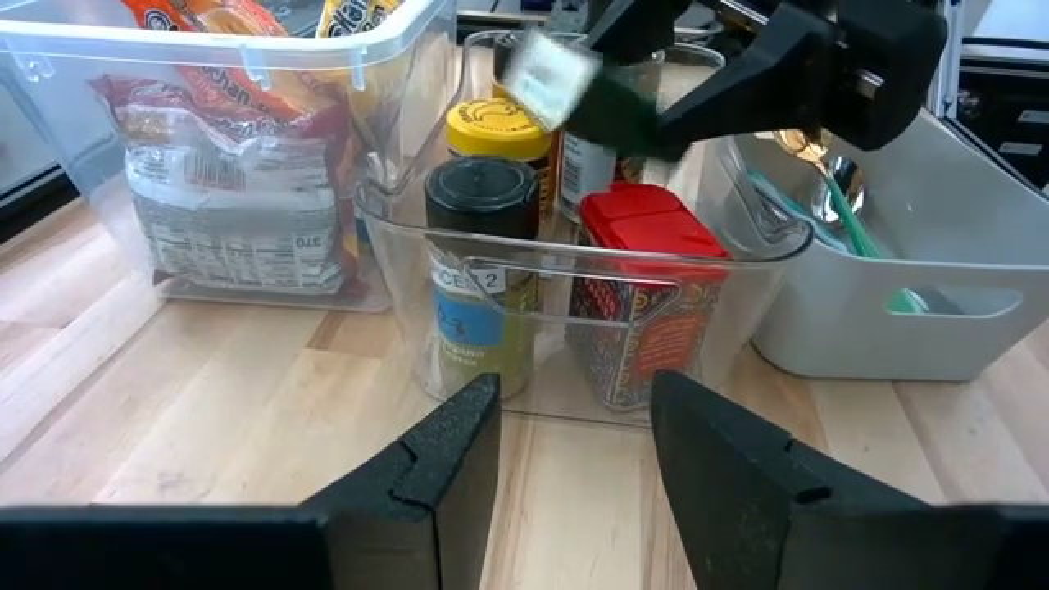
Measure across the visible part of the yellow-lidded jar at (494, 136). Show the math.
Actual size: about 5.3 cm
Edges: (454, 108), (550, 175)
Size in the image = sqrt((550 - 454)^2 + (175 - 108)^2) = 117 px
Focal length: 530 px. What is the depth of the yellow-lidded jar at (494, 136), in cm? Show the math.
Depth = focal length * actual size / size in the image = 530 * 5.3 / 117 = 24.0 cm
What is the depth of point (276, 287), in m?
0.283
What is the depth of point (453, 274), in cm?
19.4
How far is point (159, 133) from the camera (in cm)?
22.9
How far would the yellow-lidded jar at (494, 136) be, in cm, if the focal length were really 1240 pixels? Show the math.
Depth = focal length * actual size / size in the image = 1240 * 5.3 / 117 = 56.2 cm
